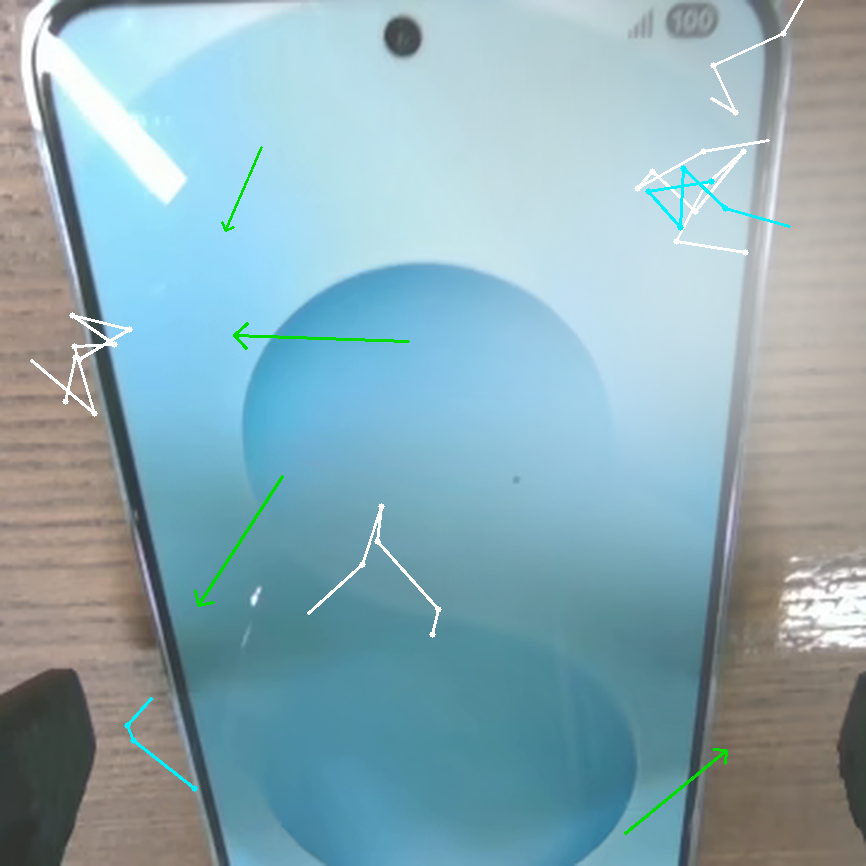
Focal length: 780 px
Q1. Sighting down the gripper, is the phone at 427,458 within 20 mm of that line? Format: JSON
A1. {"estimate": false}

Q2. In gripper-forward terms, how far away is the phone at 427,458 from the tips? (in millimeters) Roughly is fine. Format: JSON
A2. {"estimate_mm": 8}

